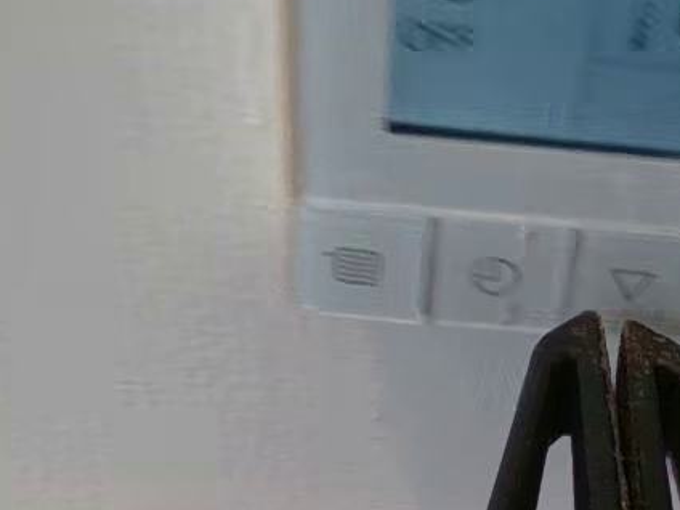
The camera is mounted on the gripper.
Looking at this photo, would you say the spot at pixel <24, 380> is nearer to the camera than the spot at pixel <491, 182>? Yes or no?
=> No.
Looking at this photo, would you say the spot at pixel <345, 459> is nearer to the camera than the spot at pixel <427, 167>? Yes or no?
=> No.
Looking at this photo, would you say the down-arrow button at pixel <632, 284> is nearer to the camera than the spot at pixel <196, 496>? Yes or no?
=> Yes.
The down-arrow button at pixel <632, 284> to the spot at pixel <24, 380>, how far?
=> 8.9 cm.
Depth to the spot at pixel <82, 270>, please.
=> 14.7 cm.
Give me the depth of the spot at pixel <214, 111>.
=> 13.2 cm.
